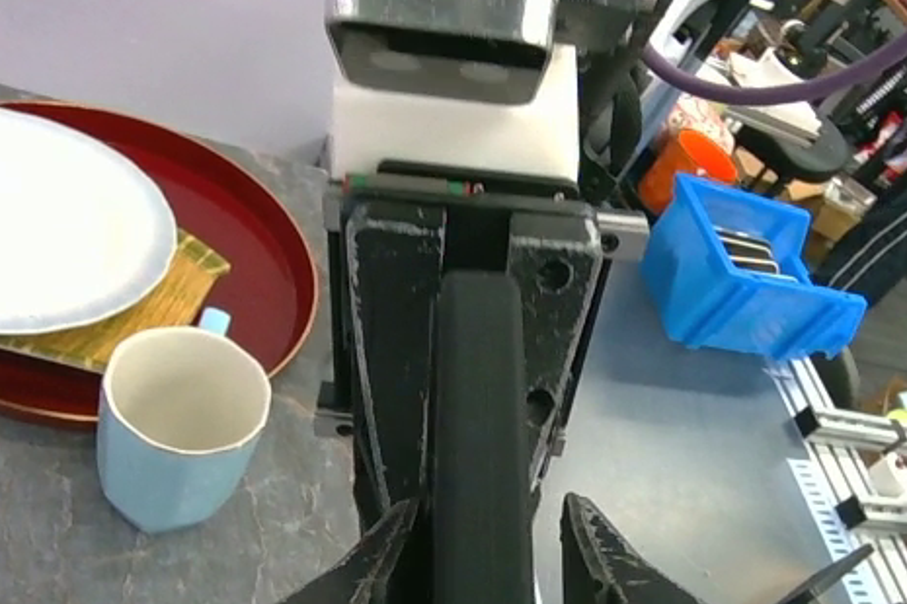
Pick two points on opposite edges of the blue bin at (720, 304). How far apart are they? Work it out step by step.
Real size ≈ 18.4 cm
Edges: (734, 350), (779, 202)
Size in pixels = √((779 - 734)² + (350 - 202)²) = 155 px
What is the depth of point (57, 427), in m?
0.463
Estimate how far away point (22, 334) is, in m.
0.416
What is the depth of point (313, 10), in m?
0.656
